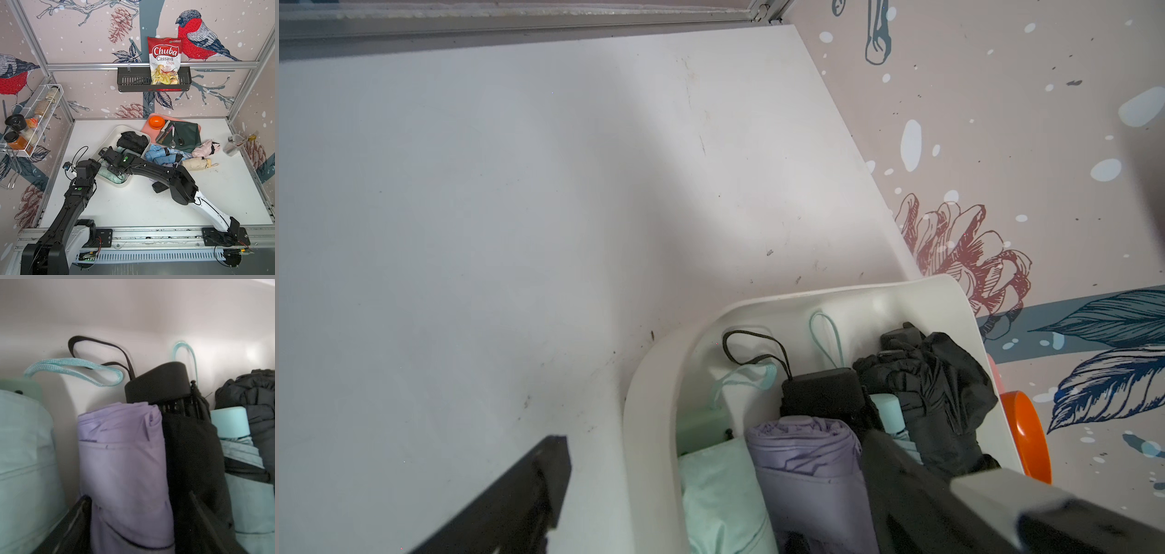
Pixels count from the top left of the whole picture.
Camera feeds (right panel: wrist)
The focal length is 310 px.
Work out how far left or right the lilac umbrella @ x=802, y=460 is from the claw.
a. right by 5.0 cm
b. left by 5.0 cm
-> a
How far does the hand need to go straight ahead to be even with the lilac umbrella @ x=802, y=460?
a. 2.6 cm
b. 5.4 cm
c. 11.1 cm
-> b
